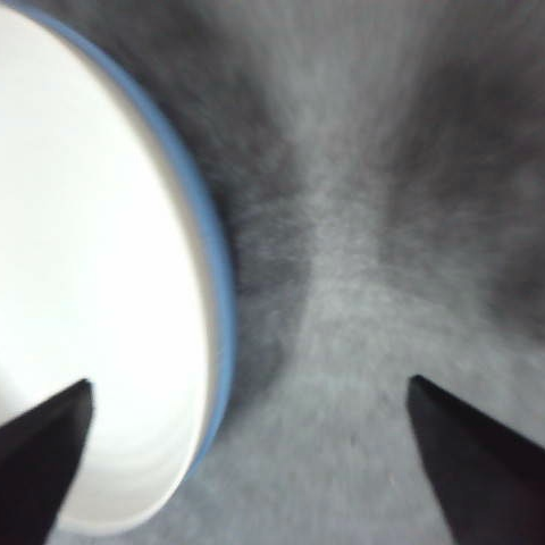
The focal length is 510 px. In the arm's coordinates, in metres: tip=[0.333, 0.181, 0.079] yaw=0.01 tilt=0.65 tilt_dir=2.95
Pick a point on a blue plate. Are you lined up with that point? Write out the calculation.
Blue plate: at (216, 273)
Going straight down, the gripper lands at: (352, 332)
Gap right in the image ≈ -0.031 m
Gap up in the image ≈ 0.020 m
Image right, in the arm's axes = (cos(yaw), sin(yaw)) = (cos(0.01), sin(0.01)) = (1.000, 0.010)
Image up, in the arm's axes = (-sin(yaw), cos(yaw)) = (-0.010, 1.000)
Move = gap right × image right + gap up × image up = -0.031 × (1.000, 0.010) + 0.020 × (-0.010, 1.000) = (-0.031, 0.020) m
Target = tip + move = (0.333, 0.181) + (-0.031, 0.020) = (0.302, 0.201) m
Distance to move = √((-0.031)² + 0.020²) = 0.037 m
Lined up (within 0.02 m)? 0.037 ≥ 0.02, so no
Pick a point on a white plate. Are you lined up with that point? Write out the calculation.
White plate: at (15, 260)
Going straight down, the gripper lands at: (352, 332)
Gap right in the image ≈ -0.161 m
Gap up in the image ≈ 0.003 m
Image right, in the arm's axes = (cos(yaw), sin(yaw)) = (cos(0.01), sin(0.01)) = (1.000, 0.010)
Image up, in the arm's axes = (-sin(yaw), cos(yaw)) = (-0.010, 1.000)
Move = gap right × image right + gap up × image up = -0.161 × (1.000, 0.010) + 0.003 × (-0.010, 1.000) = (-0.161, 0.001) m
Target = tip + move = (0.333, 0.181) + (-0.161, 0.001) = (0.172, 0.182) m
Distance to move = √((-0.161)² + 0.001²) = 0.161 m
Lined up (within 0.02 m)? 0.161 ≥ 0.02, so no
